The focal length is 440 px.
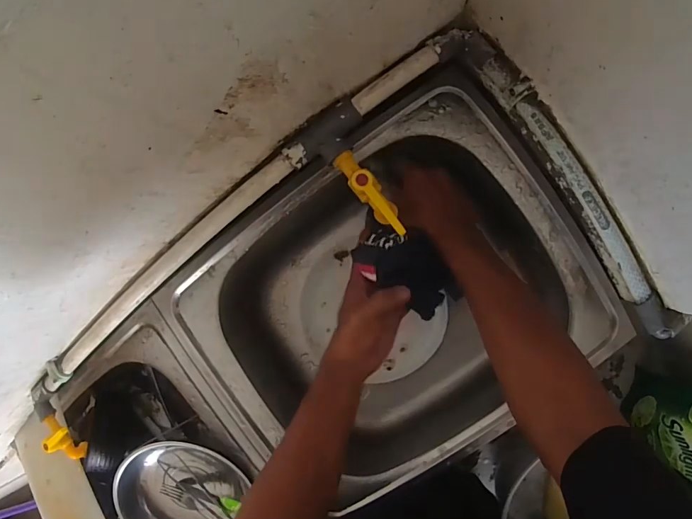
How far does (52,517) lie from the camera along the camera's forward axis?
20.34 inches

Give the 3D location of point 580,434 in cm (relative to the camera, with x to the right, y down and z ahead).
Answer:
(18.8, 13.3, 28.8)

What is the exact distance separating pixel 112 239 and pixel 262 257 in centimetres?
28.8

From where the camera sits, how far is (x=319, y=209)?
676mm

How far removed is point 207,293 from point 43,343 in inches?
8.86

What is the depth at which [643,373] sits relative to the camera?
541 mm

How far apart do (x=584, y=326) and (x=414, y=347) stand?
25.9 cm

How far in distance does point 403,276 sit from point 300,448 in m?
0.205

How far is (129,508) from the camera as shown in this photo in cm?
51.6

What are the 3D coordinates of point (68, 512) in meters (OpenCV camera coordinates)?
(-0.445, 0.387, 0.500)

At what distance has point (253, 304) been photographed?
617mm

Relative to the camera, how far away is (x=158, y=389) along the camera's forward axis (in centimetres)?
64.2

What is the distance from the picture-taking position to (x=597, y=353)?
46.7 centimetres

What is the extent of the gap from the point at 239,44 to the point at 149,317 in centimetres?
42.1

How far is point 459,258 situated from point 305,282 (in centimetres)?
28.7

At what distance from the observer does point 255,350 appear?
593 millimetres

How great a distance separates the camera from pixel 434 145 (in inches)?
23.68

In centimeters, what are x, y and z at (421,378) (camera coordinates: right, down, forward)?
(11.7, 18.3, 64.8)
